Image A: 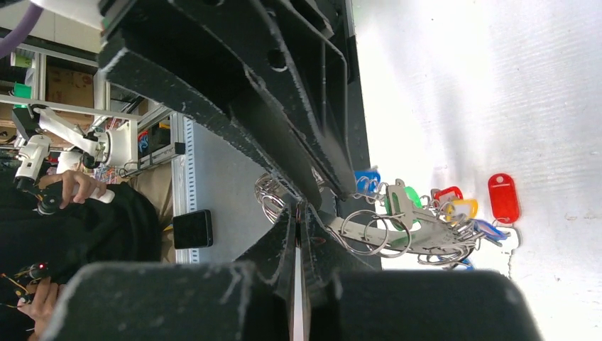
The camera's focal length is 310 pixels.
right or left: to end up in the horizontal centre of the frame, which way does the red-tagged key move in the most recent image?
left
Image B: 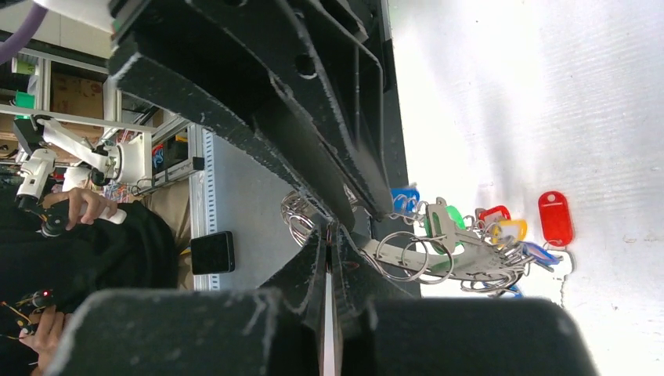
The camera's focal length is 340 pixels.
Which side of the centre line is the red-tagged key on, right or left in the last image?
right
